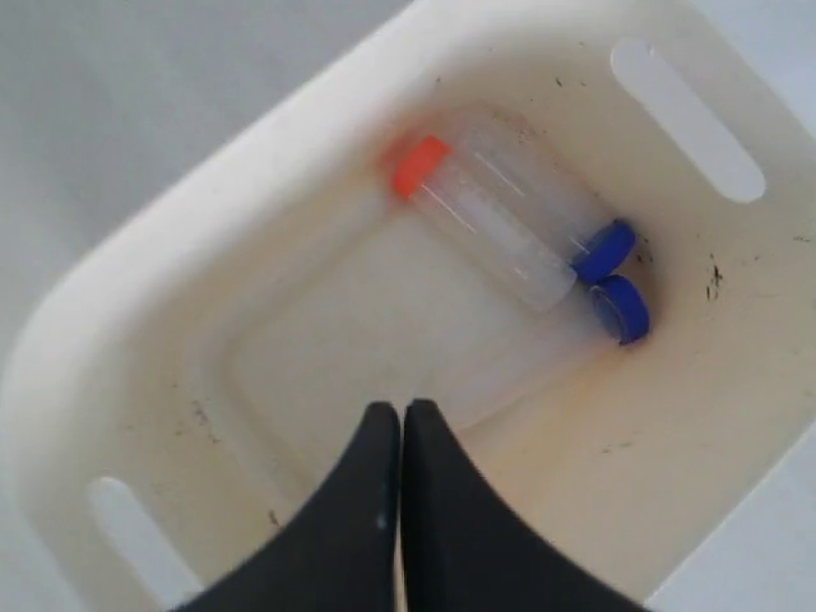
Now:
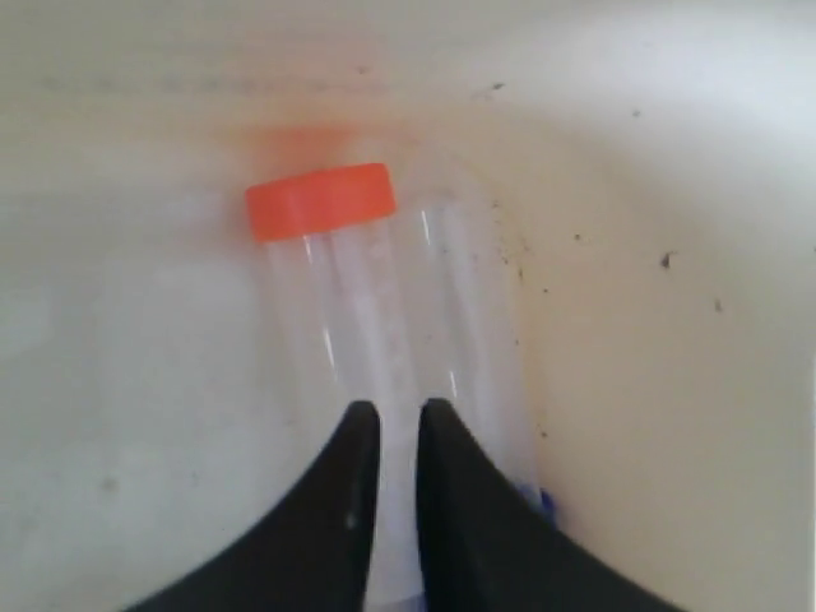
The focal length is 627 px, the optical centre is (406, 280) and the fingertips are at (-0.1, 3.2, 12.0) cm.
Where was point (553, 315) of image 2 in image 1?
[556, 138]
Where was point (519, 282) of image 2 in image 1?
[534, 136]
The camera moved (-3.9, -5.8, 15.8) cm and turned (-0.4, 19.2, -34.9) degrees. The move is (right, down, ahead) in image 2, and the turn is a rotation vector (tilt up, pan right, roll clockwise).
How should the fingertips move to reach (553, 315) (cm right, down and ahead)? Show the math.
Same point in image 1: (556, 138)
Lens distortion: small
With the camera's turn undone = (556, 138) rotated by (0.4, -19.2, 34.9) degrees = (409, 186)
Parallax in x = 409 − 553 = -144 px
Pixels from centre = 409 − 406 = 3 px
Depth = (focal length × move right − pixels from centre × move ahead) / parallax = (627 × (-3.9) − 3 × 15.8) / (-144) = (-2445.3 − 47.4) / (-144) = -2492.7 / (-144) = 17.3 cm
Right of the camera = (x − centre x) × depth / focal length = (553 − 406) × 17.3 / 627 = 4.1 cm
Down from the camera = (y − centre y) × depth / focal length = (315 − 280) × 17.3 / 627 = 1.0 cm
From the fingertips = (right, down, depth) − fingertips = (4.1, 1.0, 17.3) − (-0.1, 3.2, 12.0) = (4.2, -2.2, 5.3) cm
Would closing now pinch that exact spot? no
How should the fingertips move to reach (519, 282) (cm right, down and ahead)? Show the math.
Same point in image 1: (534, 136)
Lens distortion: small
With the camera's turn undone = (534, 136) rotated by (0.4, -19.2, 34.9) degrees = (393, 171)
Parallax in x = 393 − 519 = -126 px
Pixels from centre = 393 − 406 = -13 px
Depth = (focal length × move right − pixels from centre × move ahead) / parallax = (627 × (-3.9) − (-13) × 15.8) / (-126) = (-2445.3 − (-205.4)) / (-126) = -2239.9 / (-126) = 17.8 cm
Right of the camera = (x − centre x) × depth / focal length = (519 − 406) × 17.8 / 627 = 3.2 cm
Down from the camera = (y − centre y) × depth / focal length = (282 − 280) × 17.8 / 627 = 0.1 cm
From the fingertips = (right, down, depth) − fingertips = (3.2, 0.1, 17.8) − (-0.1, 3.2, 12.0) = (3.3, -3.1, 5.8) cm
Would closing now pinch that exact spot? no
